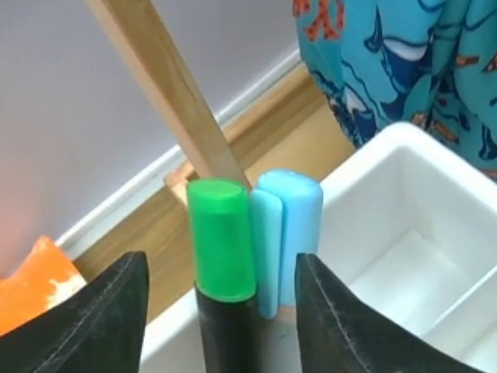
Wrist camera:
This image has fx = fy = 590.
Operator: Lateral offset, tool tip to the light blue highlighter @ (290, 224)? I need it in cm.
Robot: 2.0 centimeters to the right or so.
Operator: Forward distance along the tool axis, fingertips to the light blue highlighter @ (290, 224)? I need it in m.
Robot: Around 0.027 meters forward.
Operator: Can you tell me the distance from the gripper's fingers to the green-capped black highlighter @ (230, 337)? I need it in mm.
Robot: approx 38 millimeters
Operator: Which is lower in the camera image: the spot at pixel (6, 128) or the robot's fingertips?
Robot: The robot's fingertips are lower in the camera image.
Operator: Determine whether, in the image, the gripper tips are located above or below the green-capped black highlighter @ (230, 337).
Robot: In the image, the gripper tips are above the green-capped black highlighter @ (230, 337).
